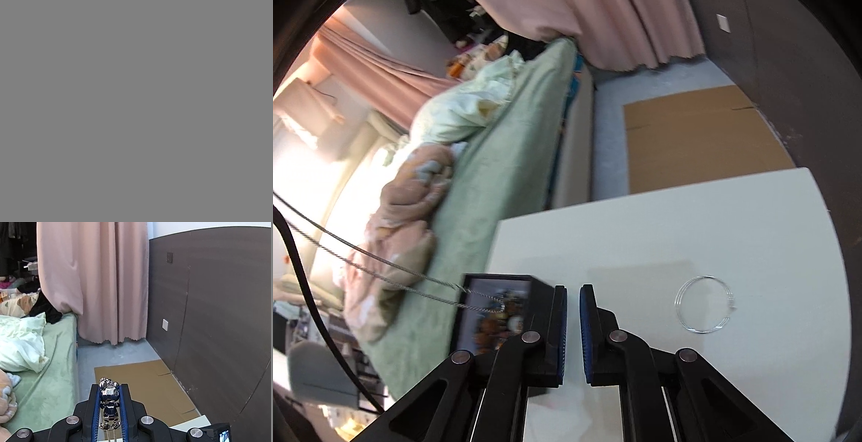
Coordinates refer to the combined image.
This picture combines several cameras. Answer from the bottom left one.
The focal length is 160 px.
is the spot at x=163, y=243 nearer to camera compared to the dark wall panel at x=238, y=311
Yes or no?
No.
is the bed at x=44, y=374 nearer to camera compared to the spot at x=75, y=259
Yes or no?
Yes.
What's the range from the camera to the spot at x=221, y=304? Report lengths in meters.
It's about 0.825 meters away.
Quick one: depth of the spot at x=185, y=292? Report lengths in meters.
It's about 1.146 meters away.
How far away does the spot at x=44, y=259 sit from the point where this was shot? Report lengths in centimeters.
The depth is 111.4 centimeters.
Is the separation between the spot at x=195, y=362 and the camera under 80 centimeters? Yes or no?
No.
